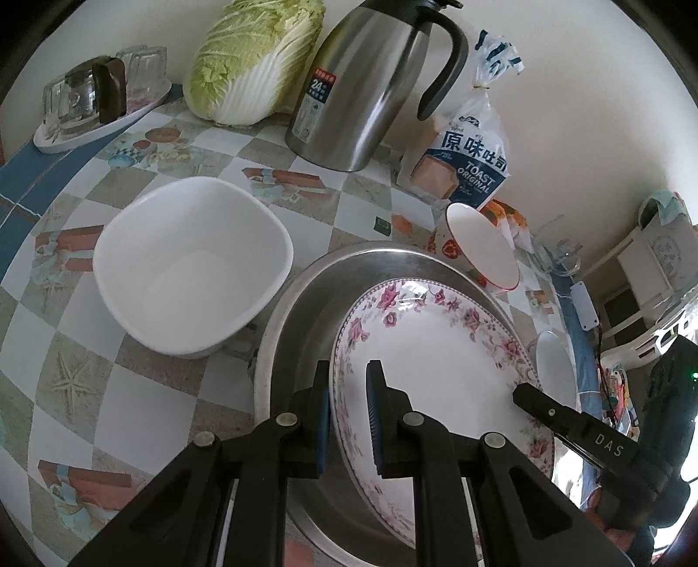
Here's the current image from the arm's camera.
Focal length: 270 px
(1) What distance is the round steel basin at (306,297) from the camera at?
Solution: Approximately 14.3 centimetres
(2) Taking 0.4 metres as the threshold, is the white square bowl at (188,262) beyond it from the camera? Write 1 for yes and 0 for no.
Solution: 0
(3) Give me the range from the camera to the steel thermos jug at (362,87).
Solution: Approximately 22.7 centimetres
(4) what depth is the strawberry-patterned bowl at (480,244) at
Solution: Approximately 29.9 centimetres
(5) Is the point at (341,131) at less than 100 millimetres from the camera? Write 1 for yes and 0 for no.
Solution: 0
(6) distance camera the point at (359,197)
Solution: Approximately 30.4 centimetres
